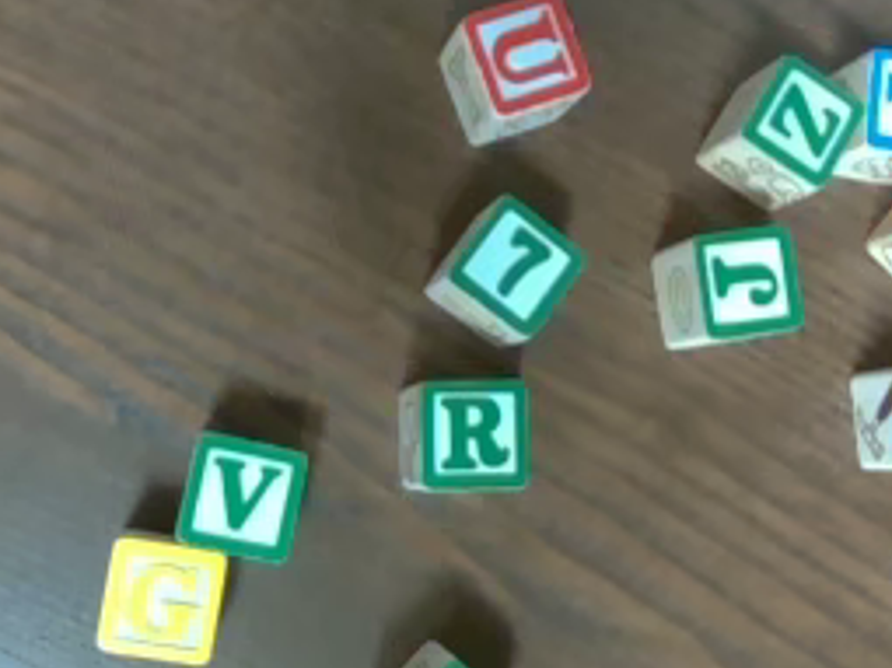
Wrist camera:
depth from camera for the yellow-faced cube @ (169, 582)
[a] 0.142 meters [b] 0.633 meters [c] 0.067 meters [d] 0.300 meters
[d] 0.300 meters
depth from camera for the green-framed cube @ (246, 477)
[a] 0.303 meters [b] 0.184 meters
[a] 0.303 meters
Would the yellow-faced cube @ (169, 582) go between two walls 0.02 meters apart?
[a] No [b] Yes
[a] No
the green-framed cube @ (246, 477) broader than 0.05 meters
[a] Yes [b] No
[b] No
